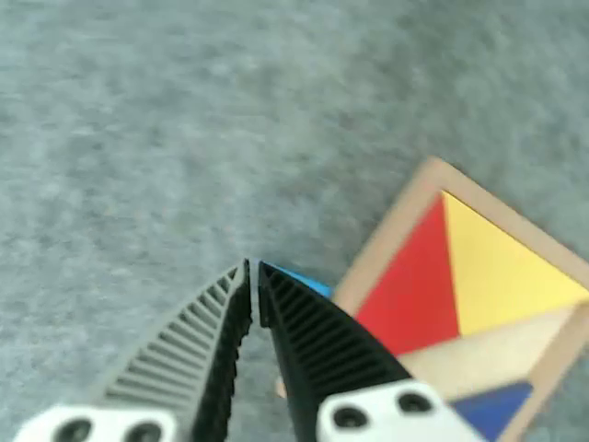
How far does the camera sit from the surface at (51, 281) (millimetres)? 163
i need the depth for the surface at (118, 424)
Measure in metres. 0.069
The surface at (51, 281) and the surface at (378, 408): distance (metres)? 0.142
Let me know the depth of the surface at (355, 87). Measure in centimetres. 17.0
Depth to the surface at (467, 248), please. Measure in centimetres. 18.0
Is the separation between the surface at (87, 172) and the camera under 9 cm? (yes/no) No
